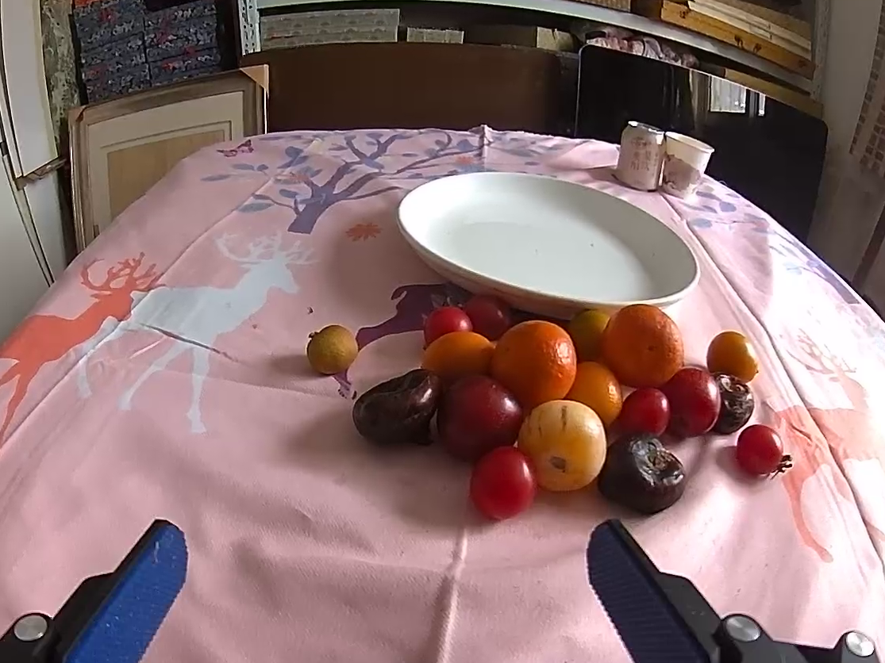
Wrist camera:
The red tomato at (504, 484) less wide than 2 inches? True or false?

True.

Let me know the depth of the red tomato at (504, 484). Roughly is fine. Tell me briefly.

Approximately 8 inches.

Of the small yellow fruit at (332, 349) and the paper cup at (685, 151), which one is farther from the camera? Answer in a sentence.

It would be the paper cup.

Please tell me the depth of the white plate at (557, 248) as seen from the camera. Roughly is fine. Tell me briefly.

Estimated at 16 inches.

